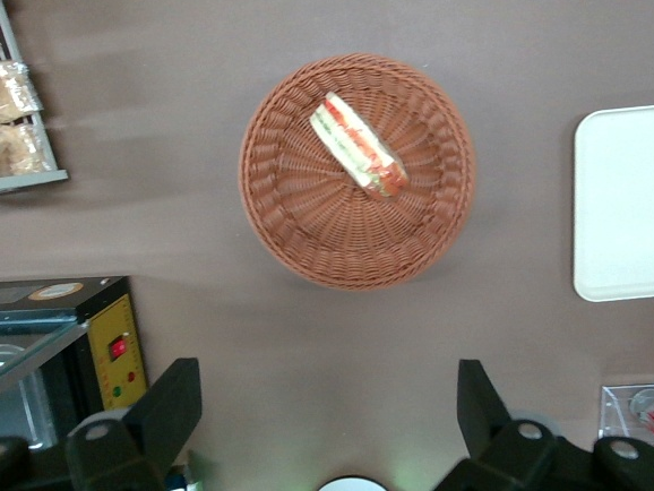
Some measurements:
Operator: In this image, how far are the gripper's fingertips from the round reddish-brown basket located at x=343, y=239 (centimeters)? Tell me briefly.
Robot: About 44.4 centimeters from the round reddish-brown basket.
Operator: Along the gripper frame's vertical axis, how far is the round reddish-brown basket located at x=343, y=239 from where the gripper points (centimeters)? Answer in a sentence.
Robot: Move the gripper 4.0 centimeters down.
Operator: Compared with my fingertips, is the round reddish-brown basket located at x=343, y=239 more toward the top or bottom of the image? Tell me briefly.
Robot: The round reddish-brown basket located at x=343, y=239 is closer to the top edge than the fingertips.
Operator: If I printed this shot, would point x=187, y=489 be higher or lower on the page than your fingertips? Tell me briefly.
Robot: Point x=187, y=489 is lower in the shot.
